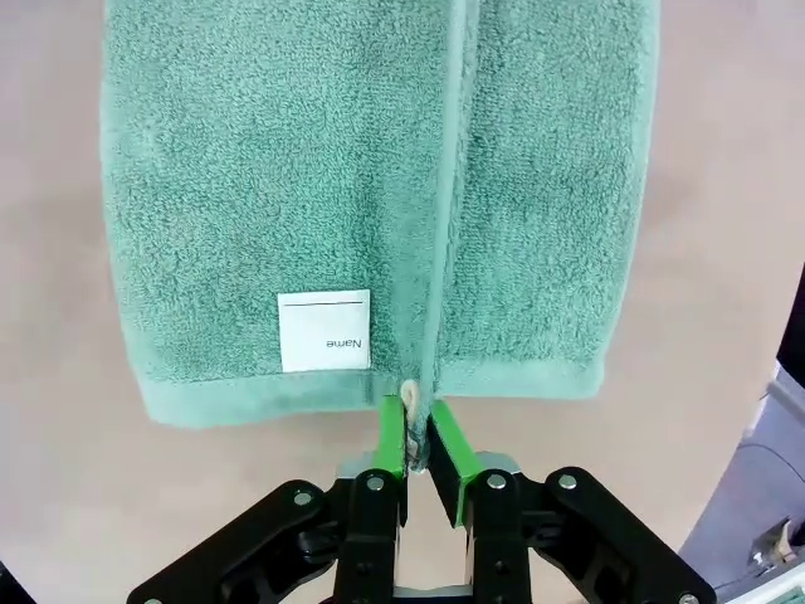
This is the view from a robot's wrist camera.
[request] How far should the jaws open to grab the label near (325,330), in inches? Format: JSON
[reply] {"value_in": 1.3}
[request] Quick one: depth of the label near (325,330), in inches? Format: JSON
[reply] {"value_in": 6.3}
